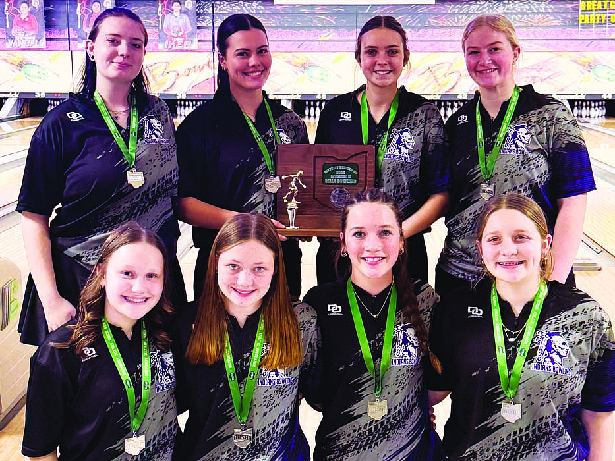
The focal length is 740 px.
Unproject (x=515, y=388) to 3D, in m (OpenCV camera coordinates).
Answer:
(0.39, 0.30, 1.38)

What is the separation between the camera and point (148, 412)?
139 cm

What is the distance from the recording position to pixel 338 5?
5.99m

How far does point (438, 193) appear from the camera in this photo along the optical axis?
173 cm

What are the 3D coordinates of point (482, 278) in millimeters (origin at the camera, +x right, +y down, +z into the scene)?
(354, 98, 1498)

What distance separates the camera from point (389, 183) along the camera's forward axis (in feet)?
5.73

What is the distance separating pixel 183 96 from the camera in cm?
712

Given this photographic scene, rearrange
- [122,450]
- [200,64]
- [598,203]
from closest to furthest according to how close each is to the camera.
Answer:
1. [122,450]
2. [598,203]
3. [200,64]

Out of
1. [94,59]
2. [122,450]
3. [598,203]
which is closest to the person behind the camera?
[122,450]

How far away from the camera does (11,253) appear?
11.6 feet

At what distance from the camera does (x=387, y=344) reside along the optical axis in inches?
58.1

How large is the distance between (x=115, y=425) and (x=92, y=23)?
881mm

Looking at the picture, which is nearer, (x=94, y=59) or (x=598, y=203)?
(x=94, y=59)

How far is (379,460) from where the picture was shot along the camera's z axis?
1.47 meters

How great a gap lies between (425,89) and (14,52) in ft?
13.6

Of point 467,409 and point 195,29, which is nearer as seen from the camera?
point 467,409

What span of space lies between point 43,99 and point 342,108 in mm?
7886

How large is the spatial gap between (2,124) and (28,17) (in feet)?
4.21

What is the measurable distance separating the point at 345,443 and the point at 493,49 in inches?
36.1

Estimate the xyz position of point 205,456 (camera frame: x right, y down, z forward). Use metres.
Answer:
(-0.19, 0.43, 1.43)

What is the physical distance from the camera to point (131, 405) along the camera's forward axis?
1.37 meters

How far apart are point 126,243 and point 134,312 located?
0.14m
